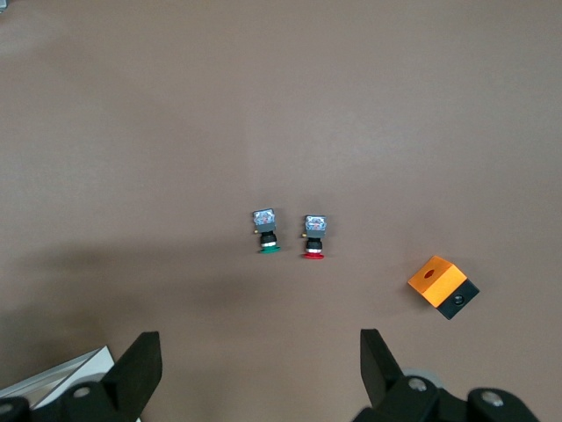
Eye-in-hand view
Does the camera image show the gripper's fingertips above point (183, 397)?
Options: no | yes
yes
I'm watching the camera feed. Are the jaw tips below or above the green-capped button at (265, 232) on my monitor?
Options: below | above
below
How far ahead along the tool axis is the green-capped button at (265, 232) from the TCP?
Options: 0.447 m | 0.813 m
0.447 m
